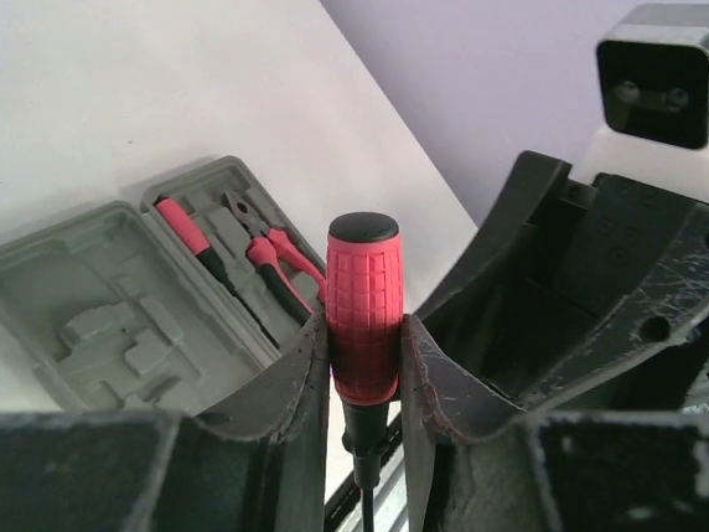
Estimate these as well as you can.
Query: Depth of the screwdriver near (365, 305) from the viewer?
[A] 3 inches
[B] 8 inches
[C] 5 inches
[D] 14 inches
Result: [C] 5 inches
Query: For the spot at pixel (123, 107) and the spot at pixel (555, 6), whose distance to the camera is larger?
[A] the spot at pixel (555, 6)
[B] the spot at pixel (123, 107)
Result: [A] the spot at pixel (555, 6)
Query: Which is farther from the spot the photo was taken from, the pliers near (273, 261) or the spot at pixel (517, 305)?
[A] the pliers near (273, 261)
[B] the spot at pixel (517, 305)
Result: [A] the pliers near (273, 261)
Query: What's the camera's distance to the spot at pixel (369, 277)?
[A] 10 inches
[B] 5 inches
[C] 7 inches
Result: [B] 5 inches
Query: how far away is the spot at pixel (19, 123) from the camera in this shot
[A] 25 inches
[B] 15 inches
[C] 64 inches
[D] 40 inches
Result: [B] 15 inches
